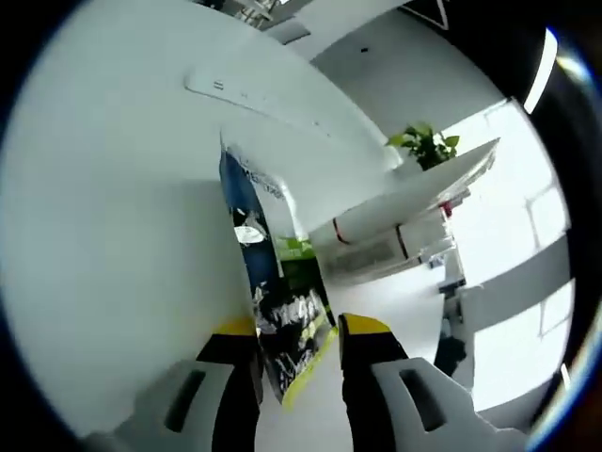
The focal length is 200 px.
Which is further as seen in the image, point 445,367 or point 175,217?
point 445,367

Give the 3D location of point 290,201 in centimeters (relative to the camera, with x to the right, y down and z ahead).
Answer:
(-1.4, -2.2, 18.7)

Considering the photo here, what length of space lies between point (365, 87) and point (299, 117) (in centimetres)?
265.7

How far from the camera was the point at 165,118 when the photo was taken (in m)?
0.118

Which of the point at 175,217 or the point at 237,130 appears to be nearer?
the point at 175,217

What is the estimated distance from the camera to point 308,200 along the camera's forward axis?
21.9 cm

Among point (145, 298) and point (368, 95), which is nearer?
point (145, 298)

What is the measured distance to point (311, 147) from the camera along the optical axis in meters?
0.282

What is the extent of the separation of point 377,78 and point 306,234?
9.516ft

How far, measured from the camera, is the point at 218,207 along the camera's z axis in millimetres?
133

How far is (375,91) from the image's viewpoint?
209.3cm

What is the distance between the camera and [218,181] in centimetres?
14.0

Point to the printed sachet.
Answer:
(282, 312)

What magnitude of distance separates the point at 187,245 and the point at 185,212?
0.022m

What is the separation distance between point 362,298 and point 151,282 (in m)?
0.216

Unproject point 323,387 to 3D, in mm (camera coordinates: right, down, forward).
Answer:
(16, 139, 130)

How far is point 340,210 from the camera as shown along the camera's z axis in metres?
0.265

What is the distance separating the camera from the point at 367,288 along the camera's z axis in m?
0.241
